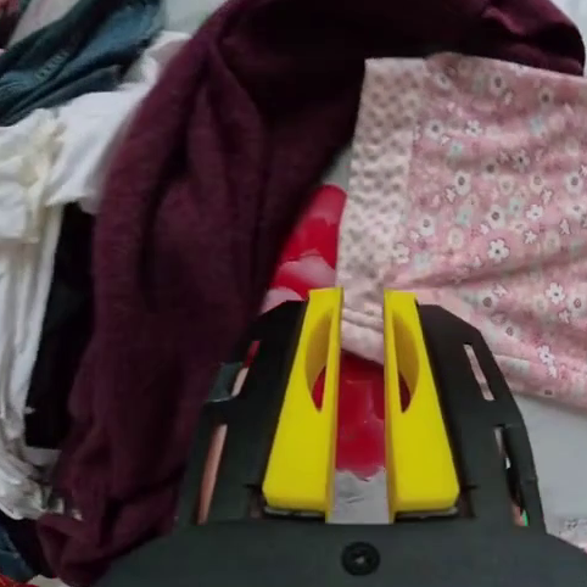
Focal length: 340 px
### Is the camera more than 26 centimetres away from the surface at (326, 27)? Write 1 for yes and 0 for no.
0

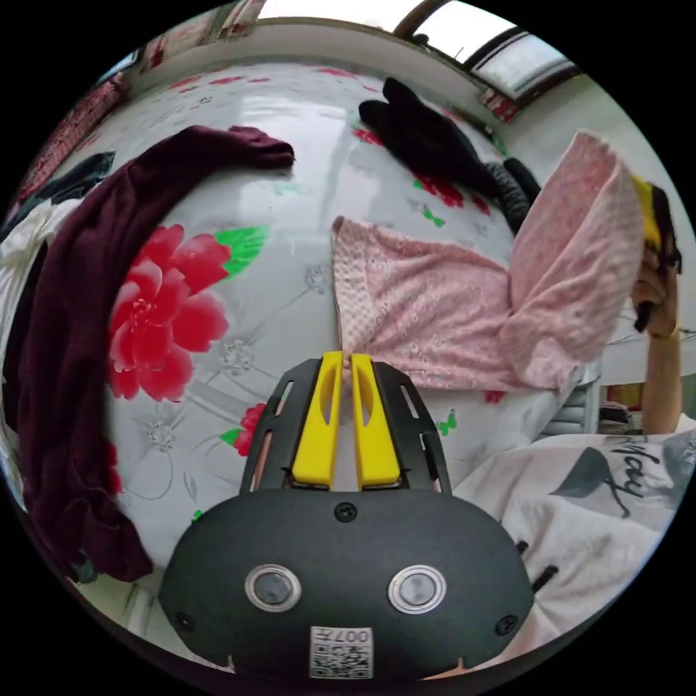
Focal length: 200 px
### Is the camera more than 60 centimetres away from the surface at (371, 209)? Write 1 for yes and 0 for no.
0

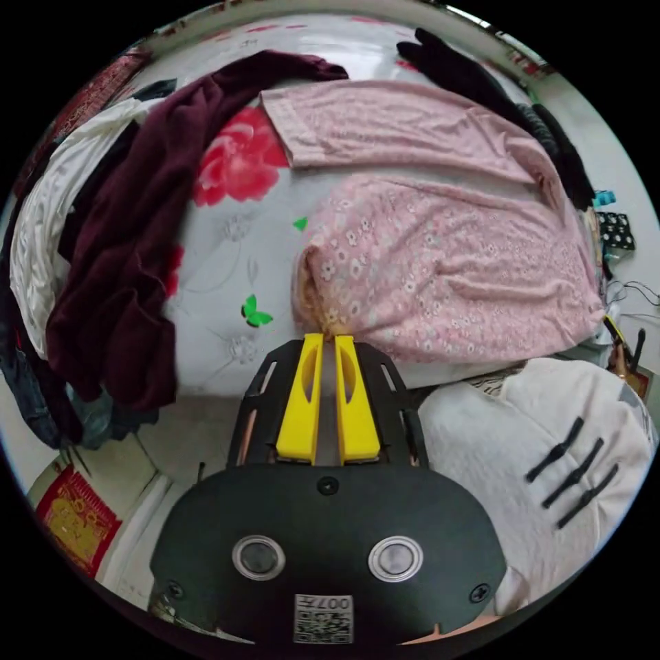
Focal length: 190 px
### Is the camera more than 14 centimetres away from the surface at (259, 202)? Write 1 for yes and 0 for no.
1

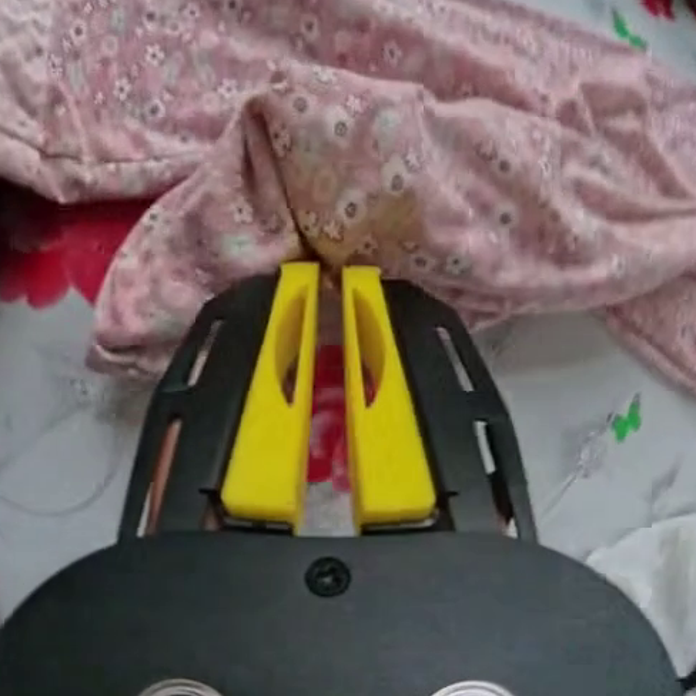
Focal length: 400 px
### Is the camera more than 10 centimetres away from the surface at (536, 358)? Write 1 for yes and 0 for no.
1

